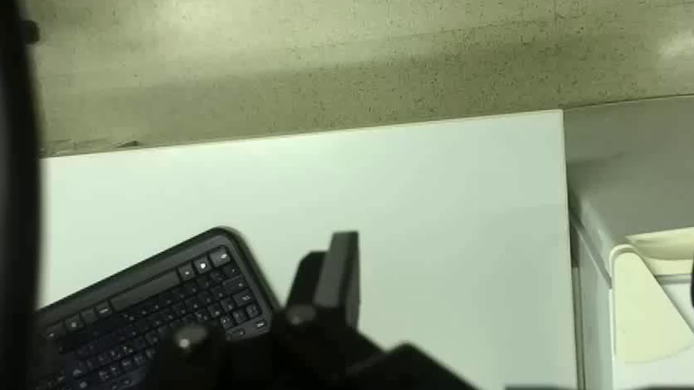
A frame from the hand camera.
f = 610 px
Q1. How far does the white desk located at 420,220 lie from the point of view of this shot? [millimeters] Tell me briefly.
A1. Roughly 734 millimeters from the viewpoint.

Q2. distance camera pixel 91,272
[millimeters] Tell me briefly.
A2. 854 millimeters or so.

